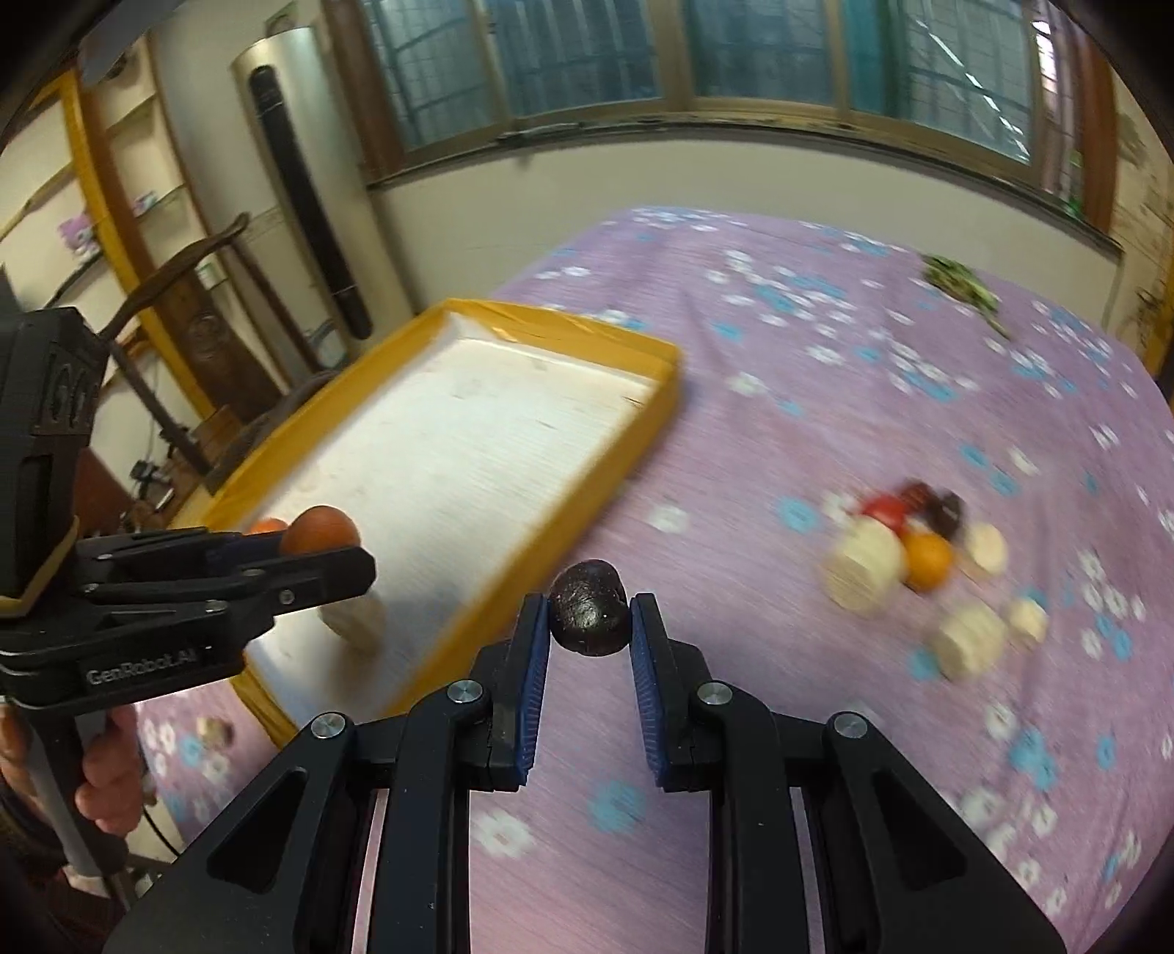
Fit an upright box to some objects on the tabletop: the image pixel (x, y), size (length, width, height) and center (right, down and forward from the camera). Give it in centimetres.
1. orange fruit: [929, 556]; [2.6, 2.2, 2.9]; [16.1, 4.3, 17.1] cm

